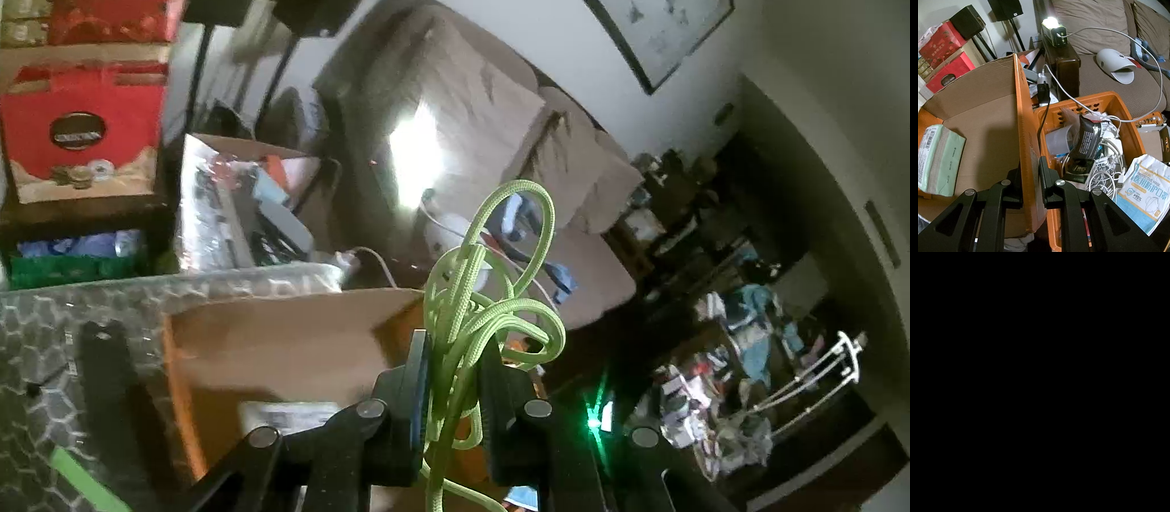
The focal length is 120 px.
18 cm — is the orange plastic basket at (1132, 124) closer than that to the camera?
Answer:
no
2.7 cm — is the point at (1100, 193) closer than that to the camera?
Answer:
no
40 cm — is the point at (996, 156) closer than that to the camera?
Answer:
yes
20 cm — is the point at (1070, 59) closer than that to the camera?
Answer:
no
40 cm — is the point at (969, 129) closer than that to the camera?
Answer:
yes
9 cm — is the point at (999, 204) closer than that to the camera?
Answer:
yes
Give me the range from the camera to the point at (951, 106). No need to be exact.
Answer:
about 24 cm
